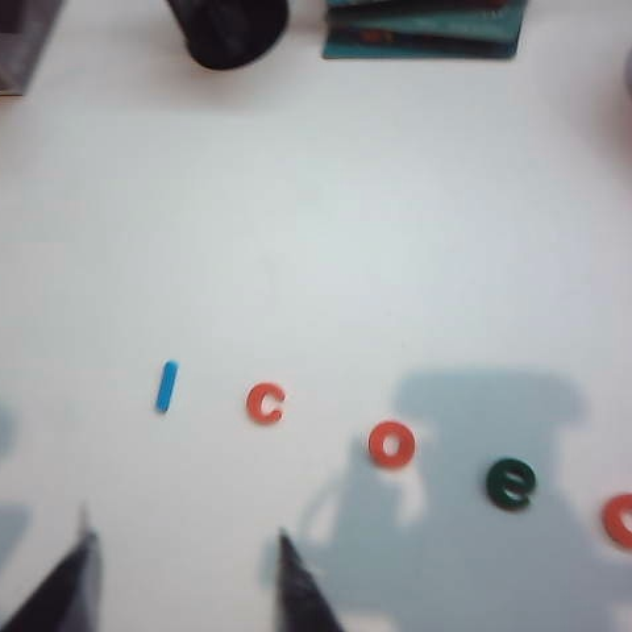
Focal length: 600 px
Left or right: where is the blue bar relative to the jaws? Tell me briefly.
It's left for the blue bar.
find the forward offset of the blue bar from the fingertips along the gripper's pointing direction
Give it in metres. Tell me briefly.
I'd say 0.239 m.
